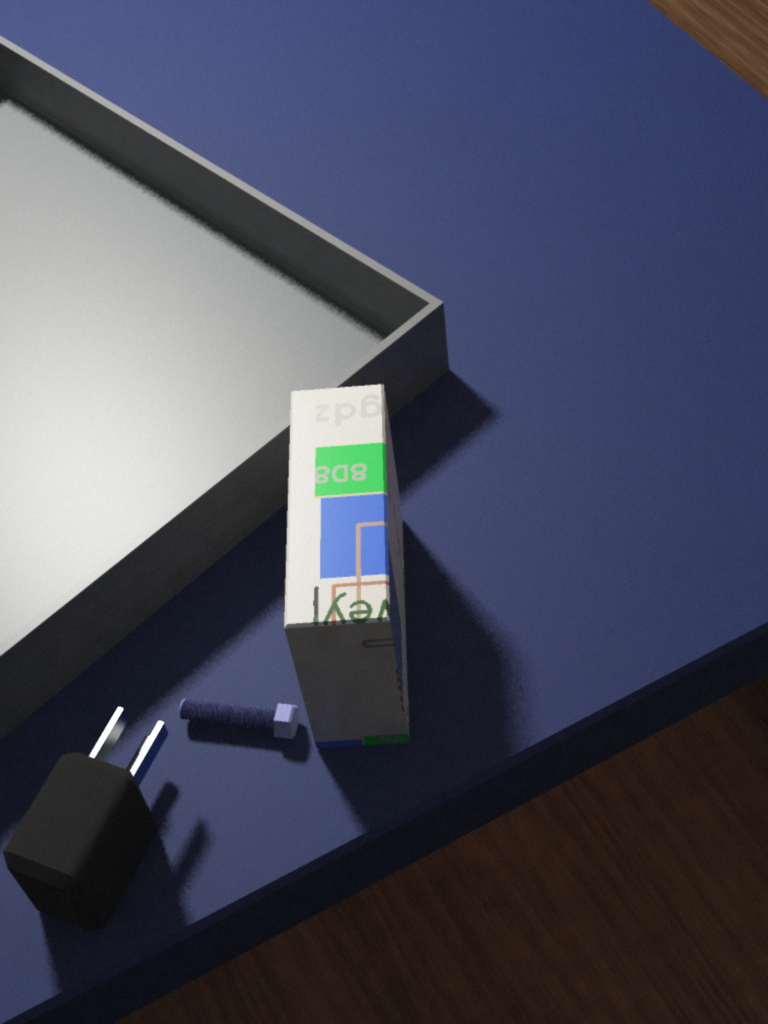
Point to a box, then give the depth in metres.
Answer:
(346, 568), 0.368 metres

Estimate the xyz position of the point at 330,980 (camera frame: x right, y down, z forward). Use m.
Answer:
(-0.039, 0.339, 1.041)

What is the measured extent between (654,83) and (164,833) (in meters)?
0.363

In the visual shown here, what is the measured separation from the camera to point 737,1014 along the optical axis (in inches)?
39.34

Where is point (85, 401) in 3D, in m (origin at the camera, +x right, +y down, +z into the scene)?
(-0.103, -0.038, 0.497)

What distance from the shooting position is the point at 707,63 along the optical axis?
0.586 meters

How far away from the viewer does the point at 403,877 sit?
108.5cm

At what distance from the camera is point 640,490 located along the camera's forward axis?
45.4cm

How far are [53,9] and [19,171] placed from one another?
0.120 m

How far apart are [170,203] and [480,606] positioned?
0.225m

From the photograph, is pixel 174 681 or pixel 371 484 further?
pixel 174 681

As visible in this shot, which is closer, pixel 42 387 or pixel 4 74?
pixel 42 387

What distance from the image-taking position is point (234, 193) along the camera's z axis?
0.521 meters

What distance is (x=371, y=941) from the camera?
3.466 feet

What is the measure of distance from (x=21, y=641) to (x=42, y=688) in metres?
0.024

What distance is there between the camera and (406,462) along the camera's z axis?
1.543 ft

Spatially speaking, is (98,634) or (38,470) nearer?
(98,634)

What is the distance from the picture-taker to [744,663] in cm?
42.7

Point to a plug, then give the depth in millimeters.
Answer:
(86, 831), 362 millimeters
